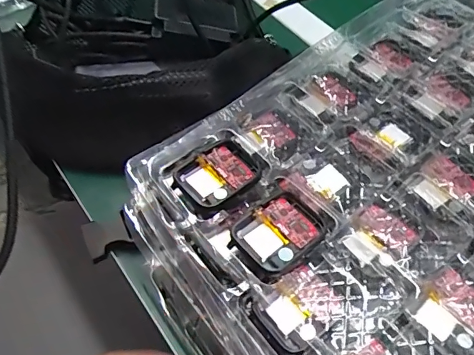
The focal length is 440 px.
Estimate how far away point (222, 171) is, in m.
0.25
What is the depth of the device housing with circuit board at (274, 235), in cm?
23.0
